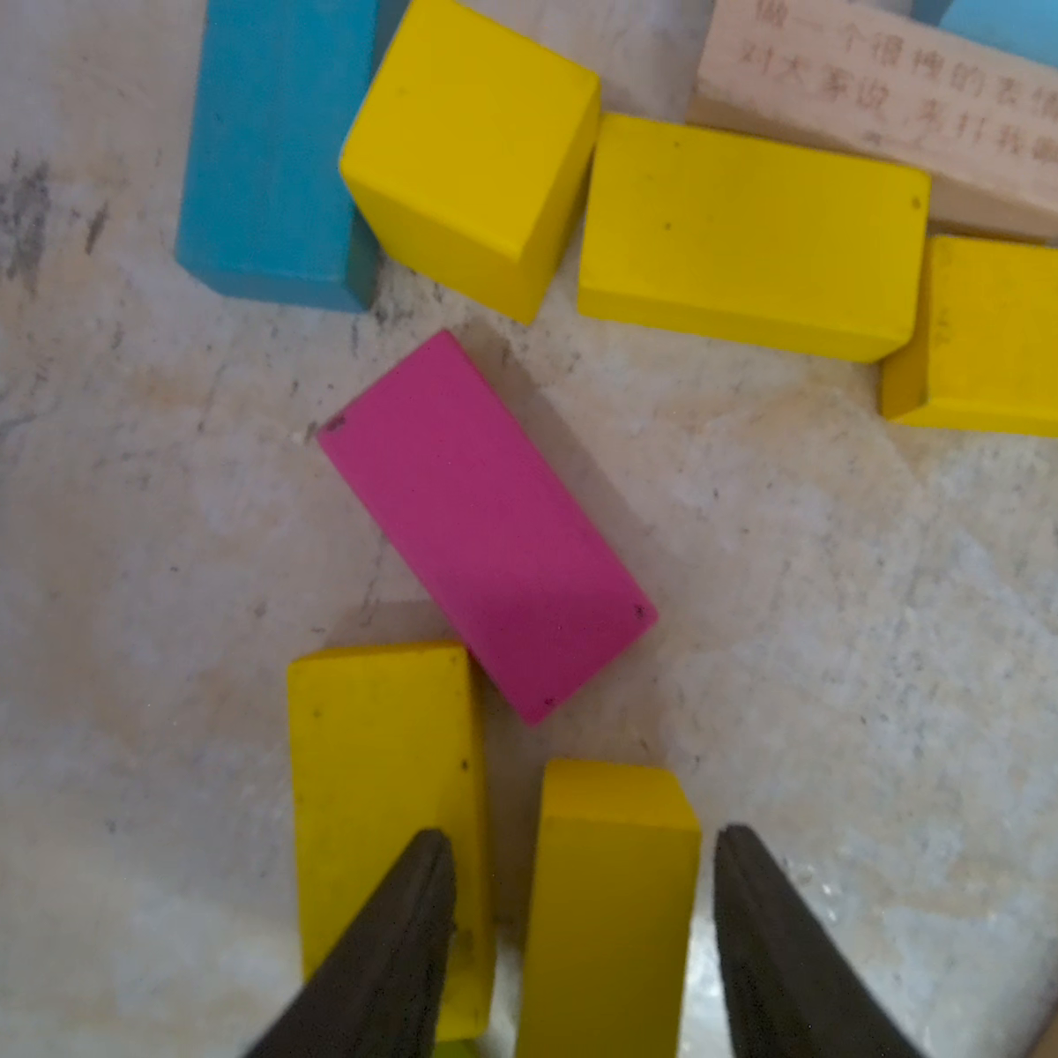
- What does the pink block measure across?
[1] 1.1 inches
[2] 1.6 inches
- 1
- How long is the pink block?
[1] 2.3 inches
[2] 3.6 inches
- 1
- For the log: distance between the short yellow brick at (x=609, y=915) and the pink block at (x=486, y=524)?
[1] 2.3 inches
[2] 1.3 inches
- 1
